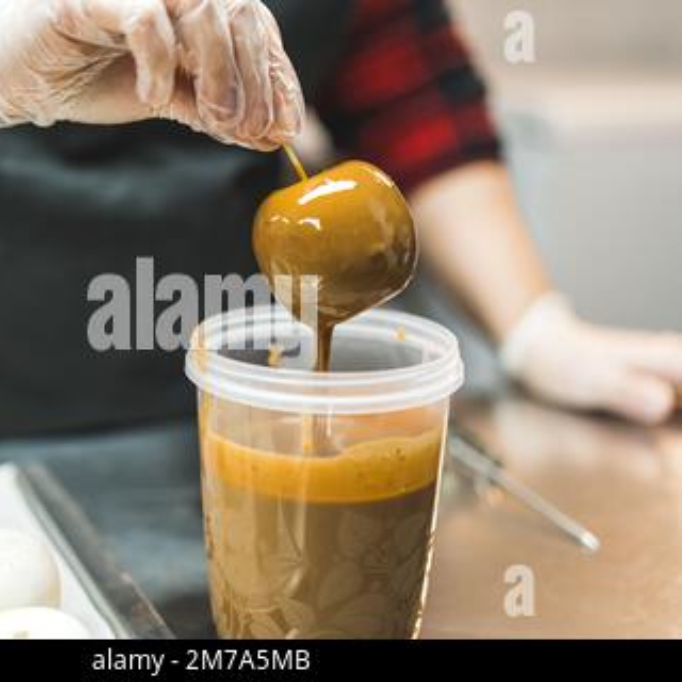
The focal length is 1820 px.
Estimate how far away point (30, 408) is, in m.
1.194
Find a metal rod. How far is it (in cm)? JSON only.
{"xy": [518, 489], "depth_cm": 100.8}
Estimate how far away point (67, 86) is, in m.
0.841
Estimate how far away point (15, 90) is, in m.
0.837
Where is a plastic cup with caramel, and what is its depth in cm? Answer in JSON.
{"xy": [322, 469], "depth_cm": 80.0}
